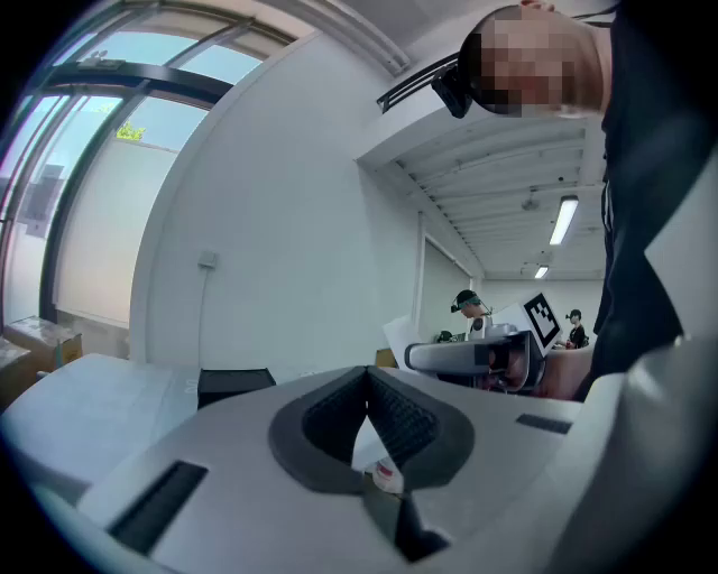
Query: Which is farther out, the point at x=256, y=360 or the point at x=359, y=193?
Result: The point at x=359, y=193
Query: The black box at x=232, y=383 is how far from the camera? Answer in centimeters. A rough figure will do. Say it as you would aloud.
Result: Forty-two centimetres
Query: Check whether the distance from the camera to the point at x=447, y=396 is below 14 centimetres. True or false?
Result: True
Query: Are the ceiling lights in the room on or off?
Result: On
Query: Distance, the point at x=358, y=137 to the point at x=410, y=221? Answer in centimeters. A rough figure will do. Say it as you would aloud.
Result: One hundred ten centimetres
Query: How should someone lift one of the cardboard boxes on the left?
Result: Support it from underneath with both hands.
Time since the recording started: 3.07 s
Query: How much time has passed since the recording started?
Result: 3.07 s have passed since the recording started.
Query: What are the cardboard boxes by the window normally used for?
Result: They are used for storing or shipping things.
